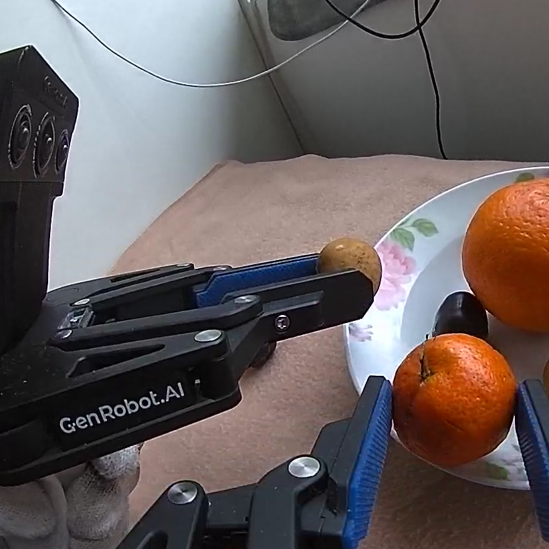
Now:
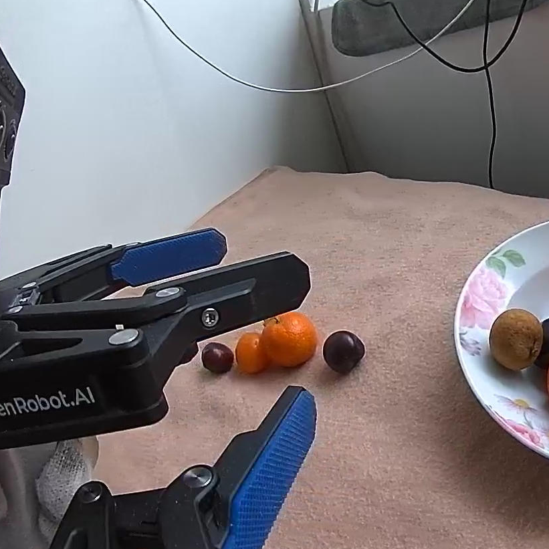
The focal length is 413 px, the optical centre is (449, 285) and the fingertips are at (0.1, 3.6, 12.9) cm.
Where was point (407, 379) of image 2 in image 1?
[315, 370]
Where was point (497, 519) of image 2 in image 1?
[392, 529]
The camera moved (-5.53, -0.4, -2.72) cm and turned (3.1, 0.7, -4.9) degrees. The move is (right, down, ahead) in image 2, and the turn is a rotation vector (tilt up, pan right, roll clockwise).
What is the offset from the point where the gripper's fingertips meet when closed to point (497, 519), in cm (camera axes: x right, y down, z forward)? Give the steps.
In image 1: (392, 529)
Lens distortion: too large to triangulate
Depth ≈ 16.5 cm
Right of the camera ≈ 2.2 cm
Down from the camera ≈ 10.7 cm
Offset = (right, down, depth) - fingertips = (2.2, 10.7, 16.5) - (0.1, 3.6, 12.9) = (2.1, 7.1, 3.6) cm
Is that point where the fingertips would close? no
